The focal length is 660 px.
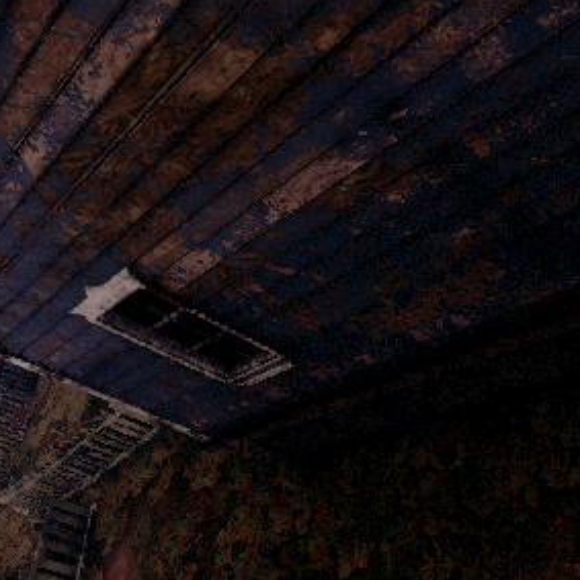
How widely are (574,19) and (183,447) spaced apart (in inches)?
381

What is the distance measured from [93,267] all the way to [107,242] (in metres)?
0.43

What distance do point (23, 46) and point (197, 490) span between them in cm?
782

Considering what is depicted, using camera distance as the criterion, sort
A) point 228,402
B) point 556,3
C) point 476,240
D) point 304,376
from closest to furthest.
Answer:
point 556,3 → point 476,240 → point 304,376 → point 228,402

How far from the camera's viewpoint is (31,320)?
6144 millimetres

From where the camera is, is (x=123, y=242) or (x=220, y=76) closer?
(x=220, y=76)

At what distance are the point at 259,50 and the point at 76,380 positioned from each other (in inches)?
193

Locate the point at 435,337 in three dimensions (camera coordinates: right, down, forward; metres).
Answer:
(1.15, 0.33, 5.12)

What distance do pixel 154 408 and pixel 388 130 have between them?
4.90 meters

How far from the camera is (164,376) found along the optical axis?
21.9 ft

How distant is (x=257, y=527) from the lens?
834cm

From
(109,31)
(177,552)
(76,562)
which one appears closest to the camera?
(109,31)

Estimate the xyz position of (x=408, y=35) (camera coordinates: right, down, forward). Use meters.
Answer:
(0.56, -1.19, 2.85)

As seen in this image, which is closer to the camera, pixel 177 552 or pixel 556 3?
pixel 556 3

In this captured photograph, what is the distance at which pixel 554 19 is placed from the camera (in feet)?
8.65

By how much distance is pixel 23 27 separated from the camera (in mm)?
3279

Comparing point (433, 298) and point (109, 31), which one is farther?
point (433, 298)

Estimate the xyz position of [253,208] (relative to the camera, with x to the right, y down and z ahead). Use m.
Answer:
(-0.22, -0.55, 4.19)

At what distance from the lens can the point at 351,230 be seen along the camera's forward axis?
13.7 ft

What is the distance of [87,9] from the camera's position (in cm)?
310

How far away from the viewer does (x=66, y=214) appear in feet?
15.1

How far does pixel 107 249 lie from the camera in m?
4.92

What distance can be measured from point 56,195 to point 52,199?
0.07 meters
